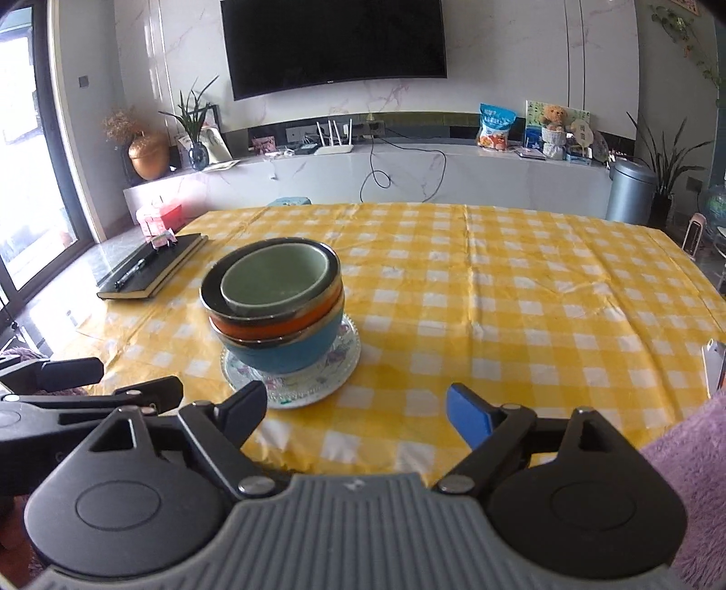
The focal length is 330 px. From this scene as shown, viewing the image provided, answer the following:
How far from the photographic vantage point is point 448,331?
1.199ft

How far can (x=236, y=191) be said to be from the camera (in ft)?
5.935

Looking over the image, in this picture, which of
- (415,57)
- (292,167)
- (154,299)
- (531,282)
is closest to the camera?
(531,282)

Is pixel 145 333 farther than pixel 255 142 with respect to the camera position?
No

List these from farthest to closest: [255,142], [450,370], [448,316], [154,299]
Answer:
[255,142]
[154,299]
[448,316]
[450,370]

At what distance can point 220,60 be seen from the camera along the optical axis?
1509 mm

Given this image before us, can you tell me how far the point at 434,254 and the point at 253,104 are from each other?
1804 mm

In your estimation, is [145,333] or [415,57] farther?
[415,57]

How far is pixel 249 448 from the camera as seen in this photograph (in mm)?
270

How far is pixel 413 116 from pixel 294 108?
0.678 meters

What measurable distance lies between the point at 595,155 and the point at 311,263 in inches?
72.68

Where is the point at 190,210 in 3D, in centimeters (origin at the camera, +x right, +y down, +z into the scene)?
(-106.8, -61.4, 193.3)

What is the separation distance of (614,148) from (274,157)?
1.959m

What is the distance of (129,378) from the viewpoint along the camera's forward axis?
0.343 metres

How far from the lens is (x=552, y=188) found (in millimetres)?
1426

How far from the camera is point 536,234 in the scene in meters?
0.538

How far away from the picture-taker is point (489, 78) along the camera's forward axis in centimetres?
137.3

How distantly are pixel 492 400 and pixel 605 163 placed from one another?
1.836 m

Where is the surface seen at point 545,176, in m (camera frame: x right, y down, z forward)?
(0.925, -0.639, 1.407)

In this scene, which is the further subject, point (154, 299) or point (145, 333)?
point (154, 299)

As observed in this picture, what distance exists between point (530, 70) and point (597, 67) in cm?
42.4

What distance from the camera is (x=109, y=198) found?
196.5cm

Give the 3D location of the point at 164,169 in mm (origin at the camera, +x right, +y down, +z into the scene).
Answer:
(-1334, -943, 1945)
